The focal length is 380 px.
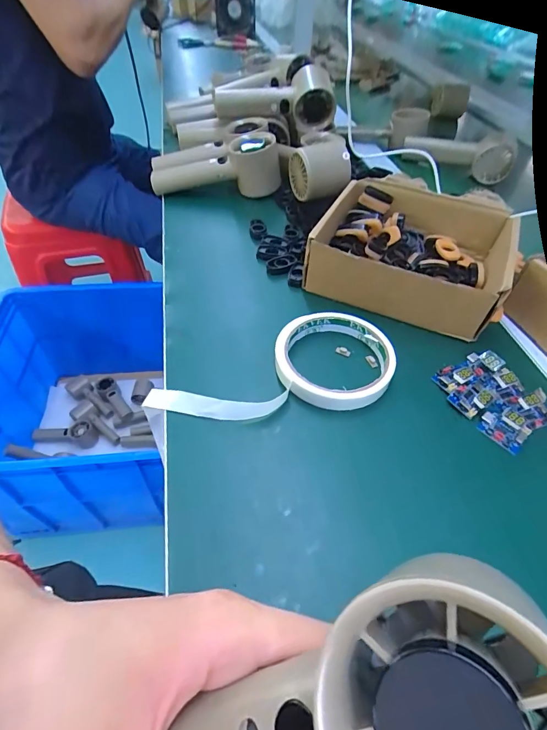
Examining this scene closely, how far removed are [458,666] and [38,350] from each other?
1113 mm

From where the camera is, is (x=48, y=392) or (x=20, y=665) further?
(x=48, y=392)

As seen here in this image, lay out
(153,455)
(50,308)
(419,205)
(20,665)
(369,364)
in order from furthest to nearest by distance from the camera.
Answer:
(50,308) → (153,455) → (419,205) → (369,364) → (20,665)

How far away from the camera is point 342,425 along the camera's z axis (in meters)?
0.28

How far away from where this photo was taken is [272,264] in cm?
39.0

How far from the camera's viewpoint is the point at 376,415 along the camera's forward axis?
283 mm

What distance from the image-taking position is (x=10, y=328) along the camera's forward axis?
0.92 m

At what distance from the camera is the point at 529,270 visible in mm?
318

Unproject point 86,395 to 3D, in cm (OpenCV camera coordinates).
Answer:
(-49.1, 7.9, 101.1)

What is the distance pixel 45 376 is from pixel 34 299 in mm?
227

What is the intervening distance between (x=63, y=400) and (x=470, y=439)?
101.6 centimetres

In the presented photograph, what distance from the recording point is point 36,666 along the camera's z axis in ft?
0.39

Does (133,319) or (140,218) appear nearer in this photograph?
(140,218)

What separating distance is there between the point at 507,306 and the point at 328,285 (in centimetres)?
16.2

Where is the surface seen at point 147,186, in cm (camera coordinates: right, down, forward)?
(-33.8, -48.1, 103.5)

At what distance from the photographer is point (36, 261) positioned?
37.44 inches

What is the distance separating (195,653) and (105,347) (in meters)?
1.03

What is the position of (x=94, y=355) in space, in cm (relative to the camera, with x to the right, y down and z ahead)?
(-49.2, -2.6, 105.6)

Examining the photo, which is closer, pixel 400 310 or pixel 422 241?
pixel 400 310

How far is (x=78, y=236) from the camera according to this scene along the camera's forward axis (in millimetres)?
887

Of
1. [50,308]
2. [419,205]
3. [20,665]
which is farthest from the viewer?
[50,308]

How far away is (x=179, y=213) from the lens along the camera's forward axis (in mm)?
462

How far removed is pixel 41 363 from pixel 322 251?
942 millimetres
